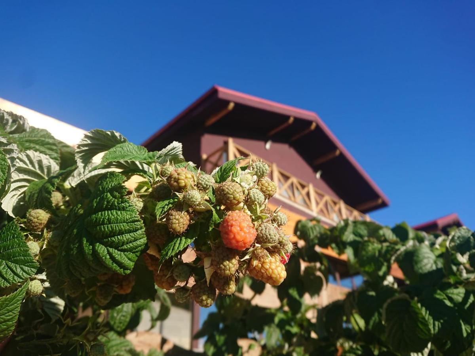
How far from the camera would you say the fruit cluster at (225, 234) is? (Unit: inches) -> 11.2 inches
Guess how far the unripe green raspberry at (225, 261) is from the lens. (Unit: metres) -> 0.288 metres
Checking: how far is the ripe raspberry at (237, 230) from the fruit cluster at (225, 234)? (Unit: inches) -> 0.3 inches
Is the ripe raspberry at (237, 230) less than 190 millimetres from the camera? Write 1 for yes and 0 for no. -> 0
